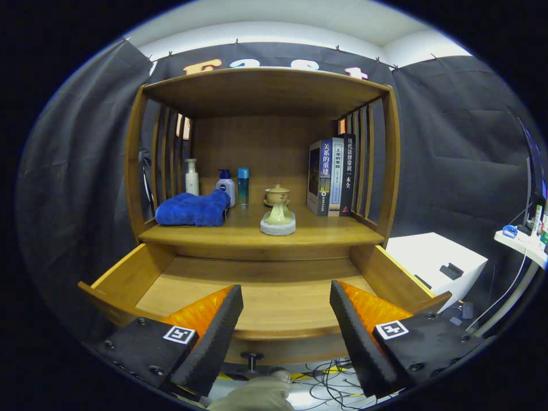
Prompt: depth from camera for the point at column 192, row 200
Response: 456 mm

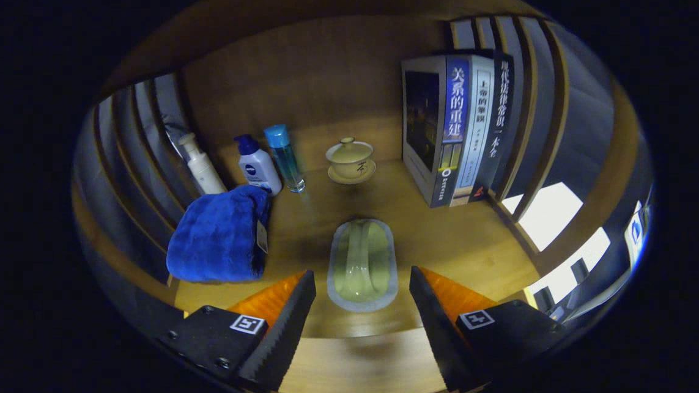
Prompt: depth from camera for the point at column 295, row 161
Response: 334 mm

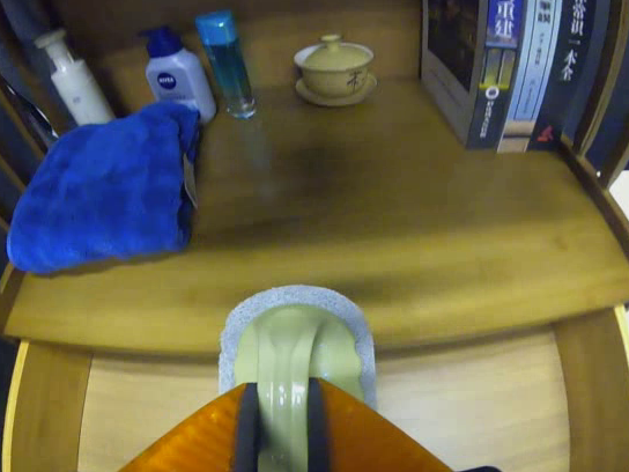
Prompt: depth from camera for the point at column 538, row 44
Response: 226 mm

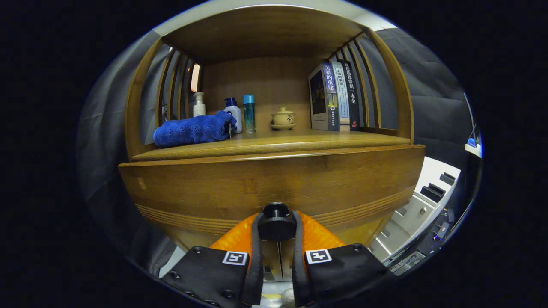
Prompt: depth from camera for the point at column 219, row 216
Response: 158 mm

